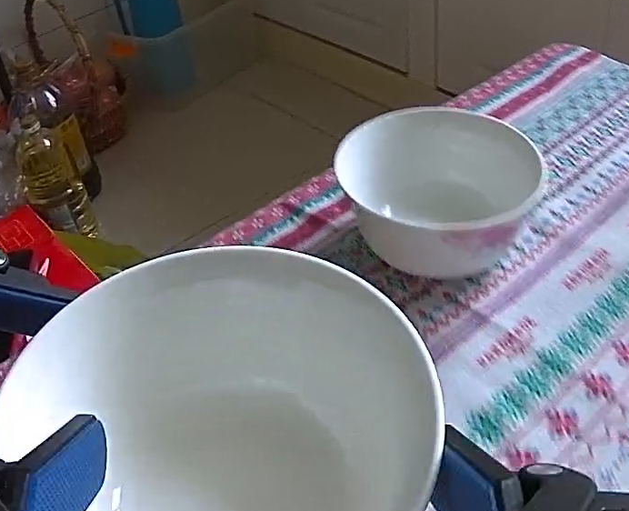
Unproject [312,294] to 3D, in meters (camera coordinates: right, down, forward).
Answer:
(-0.001, 0.009, 0.163)

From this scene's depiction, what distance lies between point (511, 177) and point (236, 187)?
1076 mm

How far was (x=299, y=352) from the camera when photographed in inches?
6.45

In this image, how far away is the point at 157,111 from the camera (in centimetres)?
165.3

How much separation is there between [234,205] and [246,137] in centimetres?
24.2

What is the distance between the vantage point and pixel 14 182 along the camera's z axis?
3.857ft

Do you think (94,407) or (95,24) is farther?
(95,24)

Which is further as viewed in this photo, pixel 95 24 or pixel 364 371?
pixel 95 24

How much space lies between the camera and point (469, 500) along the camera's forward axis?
0.355 ft

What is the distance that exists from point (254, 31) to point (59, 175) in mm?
786

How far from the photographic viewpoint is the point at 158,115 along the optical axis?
5.397 ft

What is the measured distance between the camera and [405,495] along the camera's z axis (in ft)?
0.41

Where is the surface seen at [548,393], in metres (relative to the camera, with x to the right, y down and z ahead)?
(0.110, 0.063, 0.300)

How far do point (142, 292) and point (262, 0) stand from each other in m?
1.70

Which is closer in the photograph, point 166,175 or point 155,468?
point 155,468

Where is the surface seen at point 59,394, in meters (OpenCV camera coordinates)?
(-0.062, 0.033, 0.154)

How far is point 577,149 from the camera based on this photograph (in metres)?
0.44

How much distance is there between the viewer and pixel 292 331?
16.5 cm

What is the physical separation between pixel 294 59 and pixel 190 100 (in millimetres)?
294

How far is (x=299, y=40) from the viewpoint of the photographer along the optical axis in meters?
1.68

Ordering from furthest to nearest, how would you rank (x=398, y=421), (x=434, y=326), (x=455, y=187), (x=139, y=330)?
1. (x=455, y=187)
2. (x=434, y=326)
3. (x=139, y=330)
4. (x=398, y=421)

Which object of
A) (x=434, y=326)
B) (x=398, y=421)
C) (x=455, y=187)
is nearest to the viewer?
(x=398, y=421)

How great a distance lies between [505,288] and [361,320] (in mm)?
217
